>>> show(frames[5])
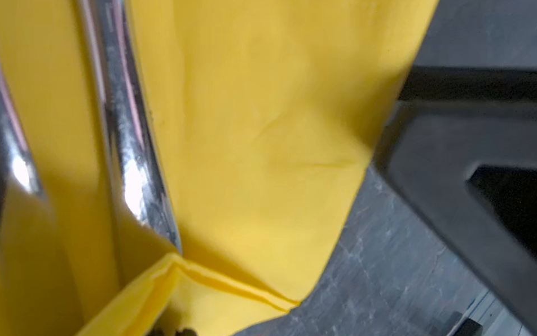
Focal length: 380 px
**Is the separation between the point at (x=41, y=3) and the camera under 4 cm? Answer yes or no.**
No.

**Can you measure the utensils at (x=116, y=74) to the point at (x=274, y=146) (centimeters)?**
4.4 cm.

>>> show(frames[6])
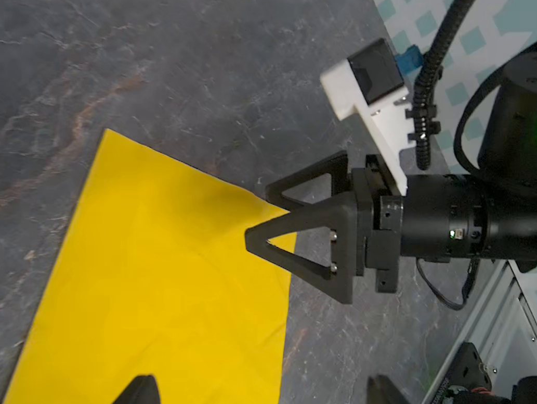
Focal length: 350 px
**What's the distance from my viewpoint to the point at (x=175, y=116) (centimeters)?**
31.6 cm.

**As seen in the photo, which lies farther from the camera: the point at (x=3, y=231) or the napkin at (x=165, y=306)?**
The napkin at (x=165, y=306).

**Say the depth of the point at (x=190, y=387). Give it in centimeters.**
26.7 cm.

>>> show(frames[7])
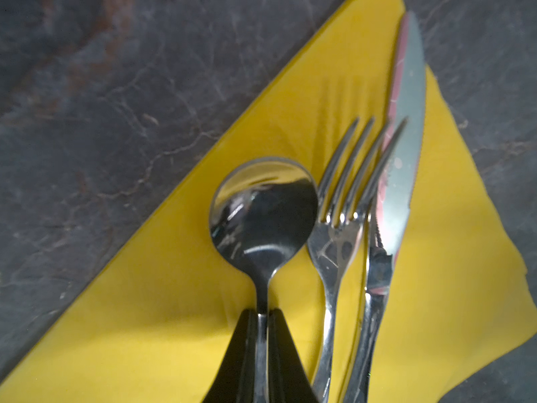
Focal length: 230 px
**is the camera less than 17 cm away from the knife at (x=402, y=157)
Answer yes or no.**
Yes.

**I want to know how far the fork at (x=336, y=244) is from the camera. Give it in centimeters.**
8.8 cm.

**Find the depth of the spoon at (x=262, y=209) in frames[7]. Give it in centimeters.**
7.4 cm.

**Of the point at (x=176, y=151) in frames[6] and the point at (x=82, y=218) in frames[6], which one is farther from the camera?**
The point at (x=176, y=151) in frames[6].

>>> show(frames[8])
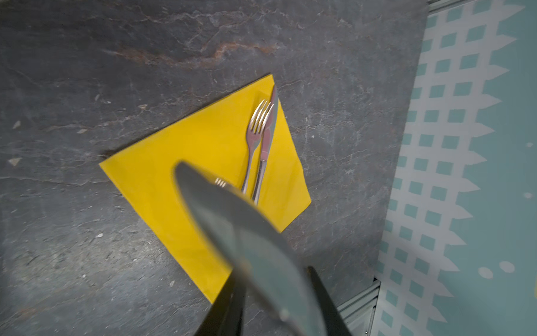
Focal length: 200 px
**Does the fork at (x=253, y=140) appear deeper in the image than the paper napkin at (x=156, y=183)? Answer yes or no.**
Yes.

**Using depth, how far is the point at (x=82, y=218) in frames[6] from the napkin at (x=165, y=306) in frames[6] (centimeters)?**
8.7 cm.

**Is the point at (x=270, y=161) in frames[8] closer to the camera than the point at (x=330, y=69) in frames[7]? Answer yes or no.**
No.

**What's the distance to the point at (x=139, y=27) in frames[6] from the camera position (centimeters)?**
31.4 cm.

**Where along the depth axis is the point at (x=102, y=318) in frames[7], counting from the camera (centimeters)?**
8.3 cm.

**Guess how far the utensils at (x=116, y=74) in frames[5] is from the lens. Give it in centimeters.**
6.8 cm.

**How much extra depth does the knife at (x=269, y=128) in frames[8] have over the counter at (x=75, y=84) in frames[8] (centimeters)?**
10.6 cm.

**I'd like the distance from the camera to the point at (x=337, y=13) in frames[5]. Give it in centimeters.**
8.7 cm.

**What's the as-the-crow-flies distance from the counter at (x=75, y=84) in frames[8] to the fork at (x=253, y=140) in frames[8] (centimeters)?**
16.3 cm.

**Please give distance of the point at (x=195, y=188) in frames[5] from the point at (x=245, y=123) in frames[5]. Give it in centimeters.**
1.8 cm.

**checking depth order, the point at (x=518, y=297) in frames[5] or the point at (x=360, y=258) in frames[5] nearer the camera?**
The point at (x=518, y=297) in frames[5].

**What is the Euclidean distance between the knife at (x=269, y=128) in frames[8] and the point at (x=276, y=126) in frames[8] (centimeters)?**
1.5 cm.

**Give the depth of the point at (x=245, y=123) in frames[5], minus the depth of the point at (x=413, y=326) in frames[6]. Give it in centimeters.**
-35.3 cm.

